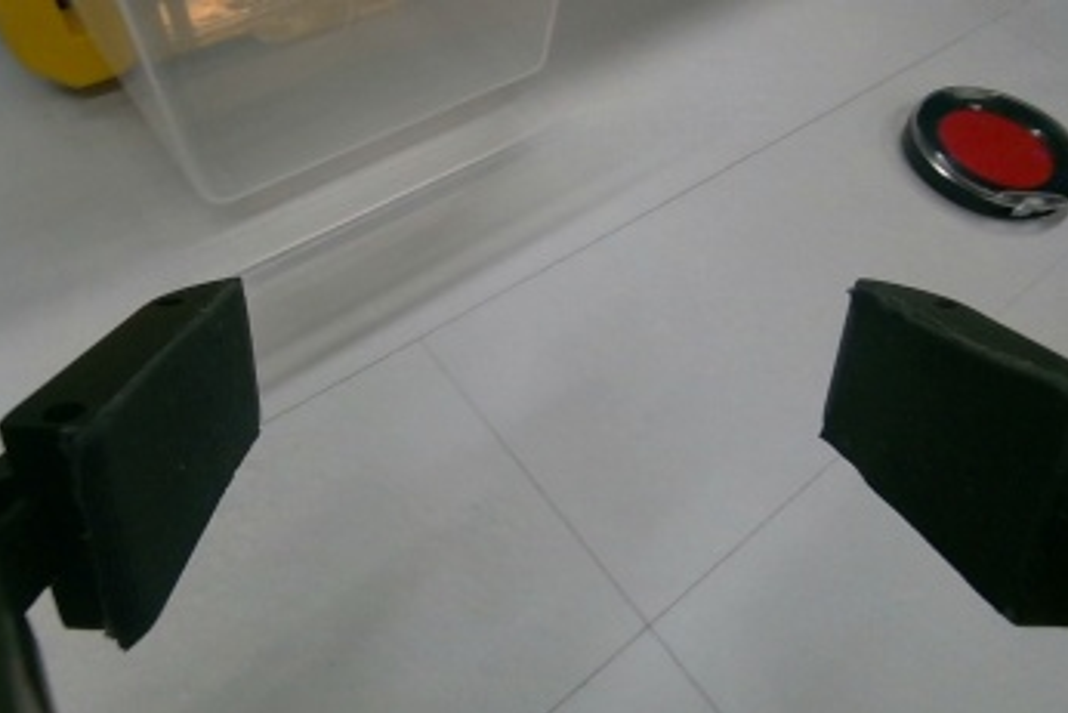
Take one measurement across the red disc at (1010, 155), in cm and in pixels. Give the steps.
Actual size ≈ 4.1 cm
Edges: (940, 120), (1050, 175)
Size in the image = √((1050 − 940)² + (175 − 120)²) = 123 px
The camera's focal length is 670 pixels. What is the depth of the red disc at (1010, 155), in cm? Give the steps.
Depth = focal length × actual size / size in the image = 670 × 4.1 / 123 = 22.3 cm
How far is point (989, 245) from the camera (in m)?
0.226
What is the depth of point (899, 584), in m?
0.162
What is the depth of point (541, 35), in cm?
25.8
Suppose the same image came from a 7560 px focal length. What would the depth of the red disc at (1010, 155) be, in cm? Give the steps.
Depth = focal length × actual size / size in the image = 7560 × 4.1 / 123 = 252.0 cm
